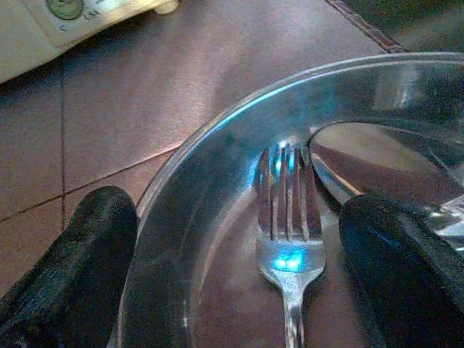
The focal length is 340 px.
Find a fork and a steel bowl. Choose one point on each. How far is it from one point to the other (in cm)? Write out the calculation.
Fork: pixel (290, 250), depth ≈ 11.2 cm
Steel bowl: pixel (199, 335), depth ≈ 11.2 cm
Gap across the image ≈ 4.2 cm
Depth gap = 11.2 - 11.2 = 0.0 cm
Total distance = √(gap across the image² + depth gap²) = √(4.2² + 0.0²) = 4.2 cm
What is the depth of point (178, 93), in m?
0.197
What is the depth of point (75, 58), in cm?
24.4
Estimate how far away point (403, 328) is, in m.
0.073
